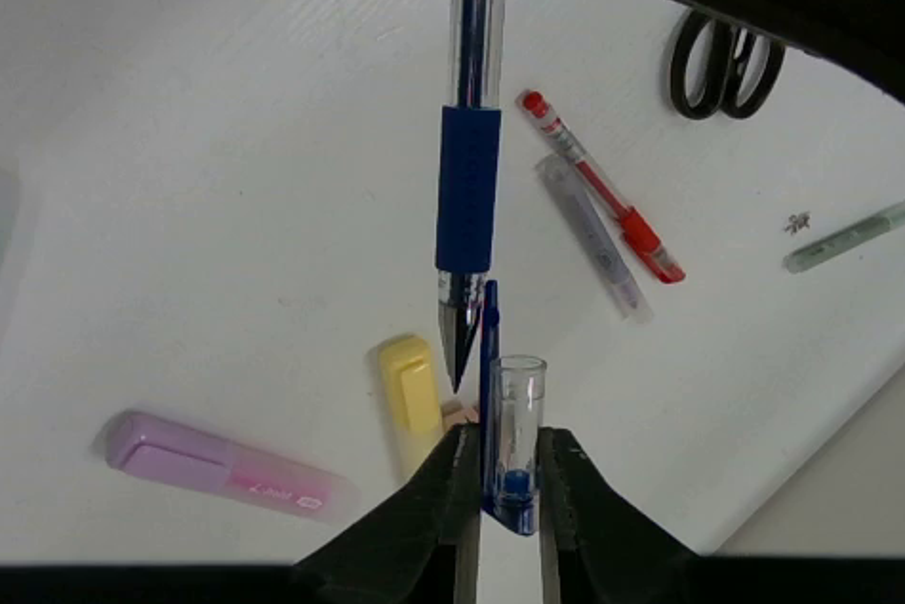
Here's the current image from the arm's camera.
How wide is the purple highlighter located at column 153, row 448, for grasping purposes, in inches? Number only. 0.9
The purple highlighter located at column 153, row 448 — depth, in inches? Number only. 11.1
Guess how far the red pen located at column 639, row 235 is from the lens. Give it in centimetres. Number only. 36.4
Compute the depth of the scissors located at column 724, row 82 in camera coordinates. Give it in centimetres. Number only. 33.5
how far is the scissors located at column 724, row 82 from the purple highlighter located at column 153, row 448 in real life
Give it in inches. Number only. 11.2
